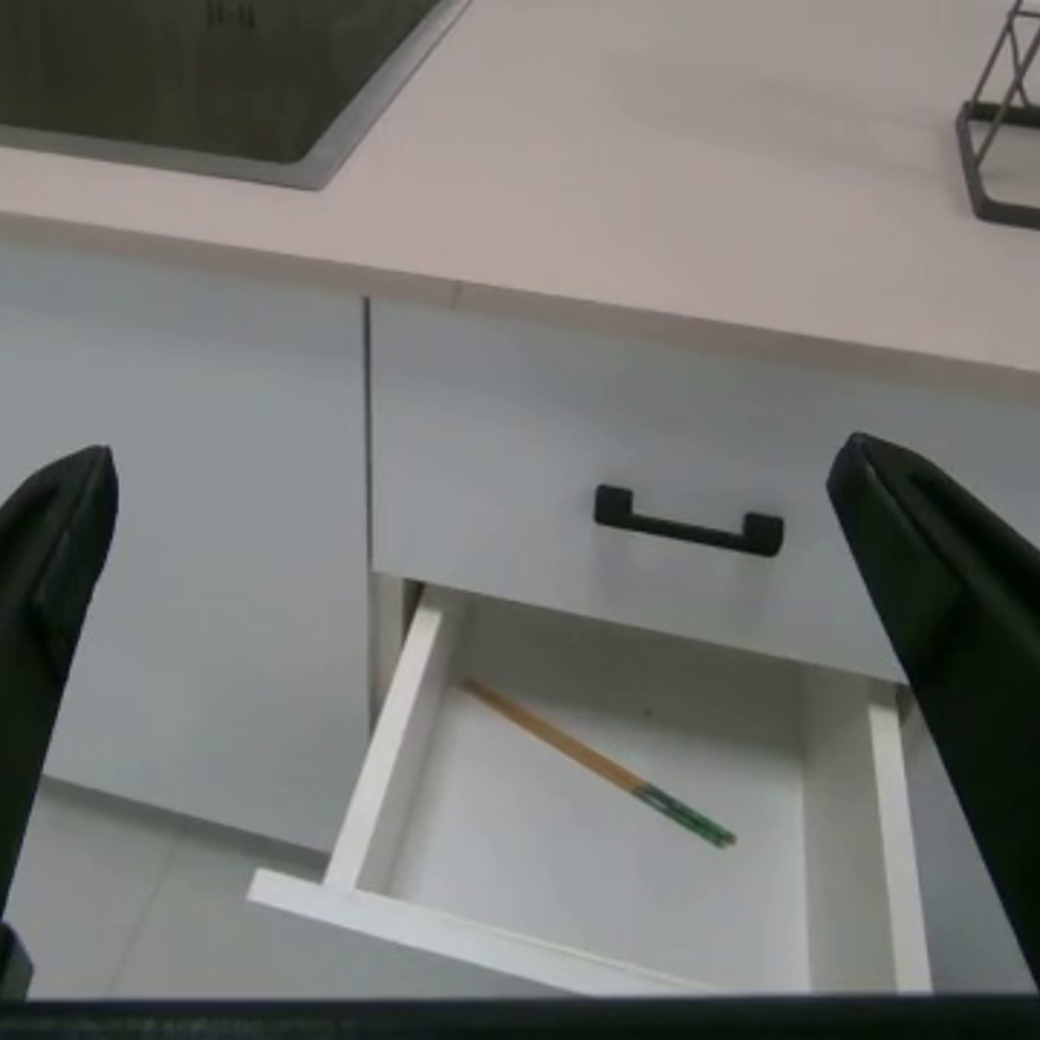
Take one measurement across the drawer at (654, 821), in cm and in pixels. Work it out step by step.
Actual span ~ 33.1 cm
Opposite edges: (369, 762), (915, 875)
Apparent span = sqrt((915 - 369)**2 + (875 - 762)**2) = 558 px
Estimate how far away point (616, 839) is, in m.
0.692
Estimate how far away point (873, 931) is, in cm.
55.4
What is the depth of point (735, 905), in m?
0.663
